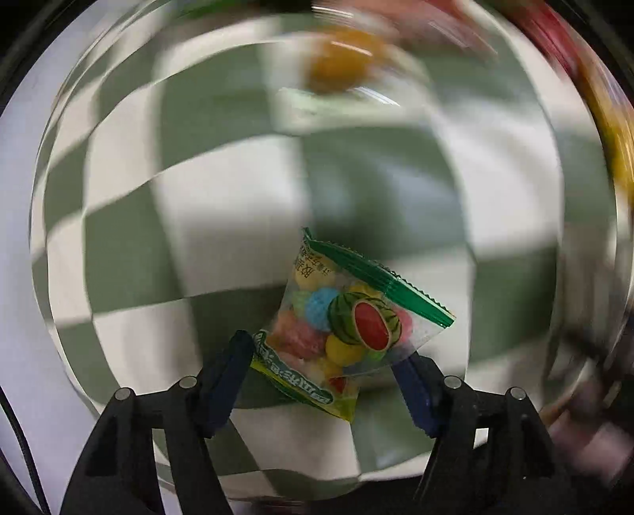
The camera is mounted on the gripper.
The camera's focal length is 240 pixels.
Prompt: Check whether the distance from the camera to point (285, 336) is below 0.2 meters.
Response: Yes.

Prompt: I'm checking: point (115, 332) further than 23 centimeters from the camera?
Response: No.

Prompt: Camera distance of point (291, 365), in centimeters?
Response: 9.4 centimeters.

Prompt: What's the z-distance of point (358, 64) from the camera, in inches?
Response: 3.2 inches.

